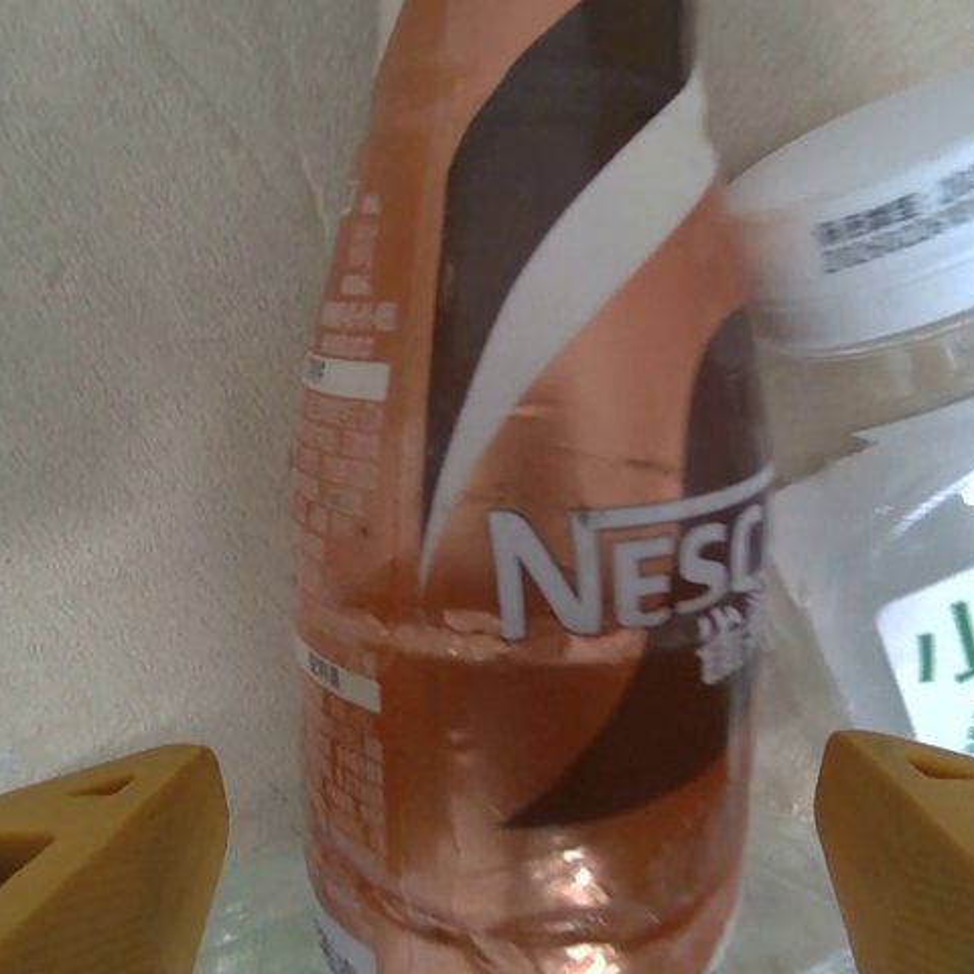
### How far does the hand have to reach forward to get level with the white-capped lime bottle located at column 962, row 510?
1.4 centimetres

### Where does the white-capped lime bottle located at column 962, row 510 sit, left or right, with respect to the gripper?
right

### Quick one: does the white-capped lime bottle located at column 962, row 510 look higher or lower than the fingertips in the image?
higher

